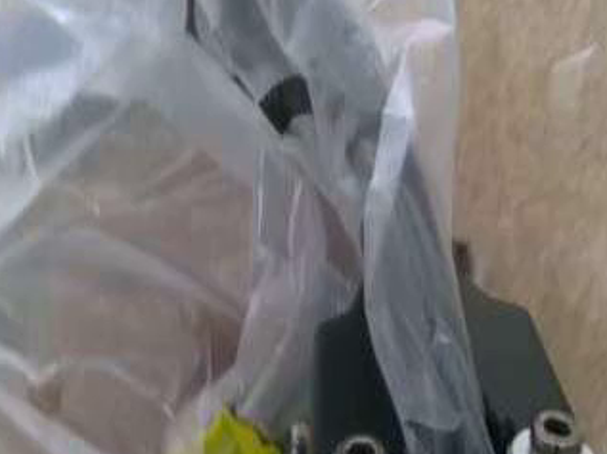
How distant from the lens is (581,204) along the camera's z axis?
15.20 inches

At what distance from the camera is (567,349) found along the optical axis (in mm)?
359

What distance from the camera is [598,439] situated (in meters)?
0.335

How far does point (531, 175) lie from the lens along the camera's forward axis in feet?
1.319

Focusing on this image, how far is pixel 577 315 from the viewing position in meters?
0.364

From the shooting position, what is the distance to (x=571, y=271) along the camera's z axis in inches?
14.71

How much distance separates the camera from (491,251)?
39.3 centimetres

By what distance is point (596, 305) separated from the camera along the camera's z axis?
36.2 centimetres

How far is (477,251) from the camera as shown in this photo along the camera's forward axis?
0.396m
